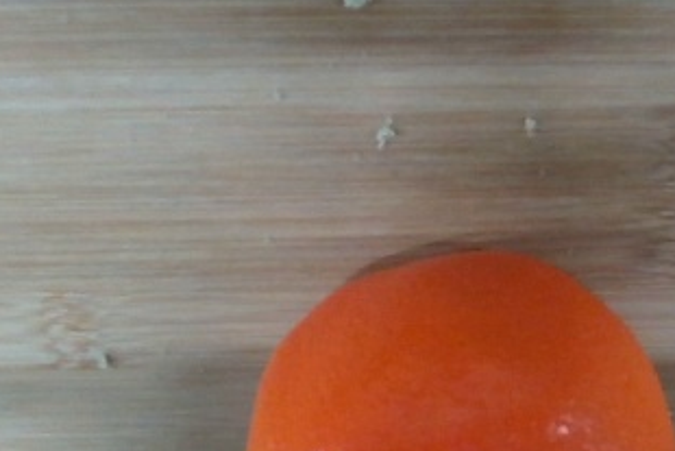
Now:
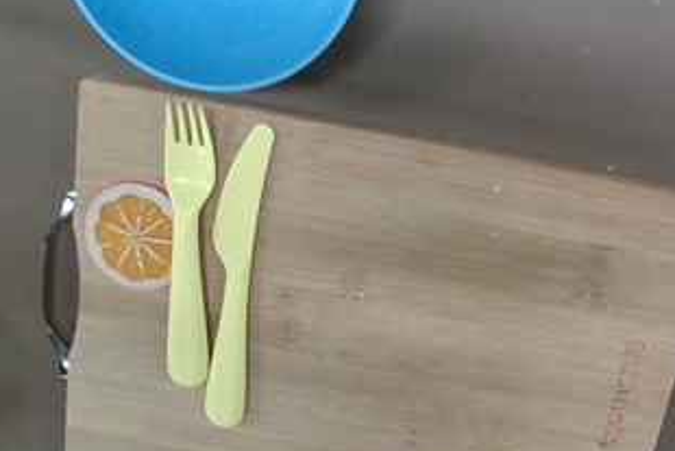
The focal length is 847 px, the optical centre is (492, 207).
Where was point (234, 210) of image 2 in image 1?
out of view
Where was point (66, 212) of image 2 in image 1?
out of view
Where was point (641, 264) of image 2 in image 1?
out of view
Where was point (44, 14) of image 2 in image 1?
out of view
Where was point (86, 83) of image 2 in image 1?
out of view
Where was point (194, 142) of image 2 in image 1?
out of view
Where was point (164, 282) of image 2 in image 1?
out of view
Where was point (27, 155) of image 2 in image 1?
out of view
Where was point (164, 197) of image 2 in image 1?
out of view
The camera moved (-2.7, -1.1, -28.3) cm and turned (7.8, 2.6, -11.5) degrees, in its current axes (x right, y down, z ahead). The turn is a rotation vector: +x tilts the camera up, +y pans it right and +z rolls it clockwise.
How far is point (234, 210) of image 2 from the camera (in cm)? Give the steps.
Same point in image 1: out of view, so can't triangulate
Depth ≈ 43.1 cm
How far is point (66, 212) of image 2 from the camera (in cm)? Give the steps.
Same point in image 1: out of view, so can't triangulate
Depth ≈ 44.9 cm
